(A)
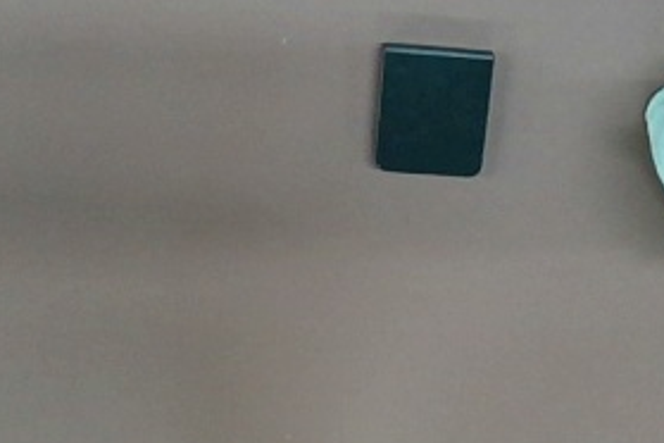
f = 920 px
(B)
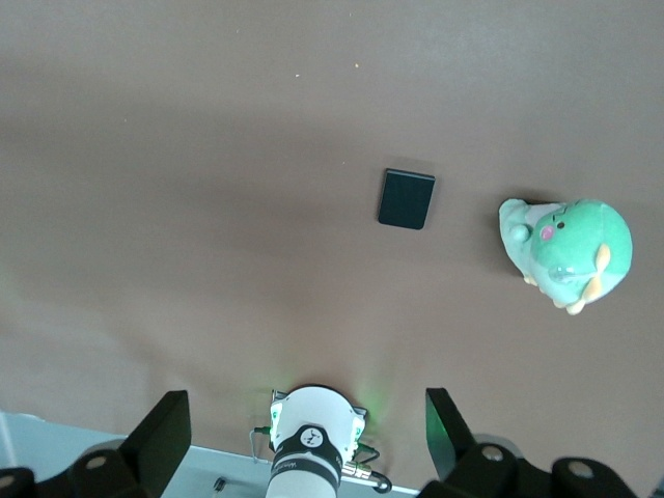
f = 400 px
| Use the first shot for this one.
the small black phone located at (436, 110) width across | 73 mm. |
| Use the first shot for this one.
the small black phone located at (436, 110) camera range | 604 mm. |
